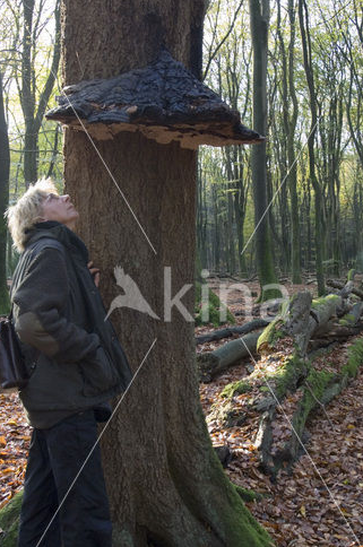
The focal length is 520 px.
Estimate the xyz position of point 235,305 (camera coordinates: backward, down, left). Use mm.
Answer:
(-14790, 929, -1559)

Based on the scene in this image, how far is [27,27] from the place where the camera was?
18547mm

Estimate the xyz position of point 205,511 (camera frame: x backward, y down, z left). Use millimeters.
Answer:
(-3406, 1597, -159)

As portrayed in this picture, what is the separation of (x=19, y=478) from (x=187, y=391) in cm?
183

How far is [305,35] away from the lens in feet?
51.0

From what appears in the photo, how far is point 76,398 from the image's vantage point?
8.56 feet

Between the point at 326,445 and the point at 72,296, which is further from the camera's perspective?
the point at 326,445

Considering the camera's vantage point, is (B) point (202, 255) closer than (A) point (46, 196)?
No

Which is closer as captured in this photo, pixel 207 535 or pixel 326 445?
pixel 207 535

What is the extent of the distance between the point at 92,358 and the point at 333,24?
23653 mm

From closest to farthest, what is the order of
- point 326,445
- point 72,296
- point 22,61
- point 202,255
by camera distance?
point 72,296, point 326,445, point 22,61, point 202,255

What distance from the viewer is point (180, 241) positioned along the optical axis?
340 cm

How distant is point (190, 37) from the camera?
3.29 m

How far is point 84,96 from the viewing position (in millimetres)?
2763

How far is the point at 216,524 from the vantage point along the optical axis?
3.37 meters

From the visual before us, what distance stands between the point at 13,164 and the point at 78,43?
119ft

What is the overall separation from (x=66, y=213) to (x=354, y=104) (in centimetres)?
2961

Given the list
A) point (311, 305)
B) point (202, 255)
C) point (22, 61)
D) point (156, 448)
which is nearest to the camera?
point (156, 448)

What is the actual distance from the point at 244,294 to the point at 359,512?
14.0 m

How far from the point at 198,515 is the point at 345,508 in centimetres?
166

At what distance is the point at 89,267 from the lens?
10.1 feet

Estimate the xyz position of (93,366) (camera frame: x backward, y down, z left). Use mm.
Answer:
(-2644, 478, 450)

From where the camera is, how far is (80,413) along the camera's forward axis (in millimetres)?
2644
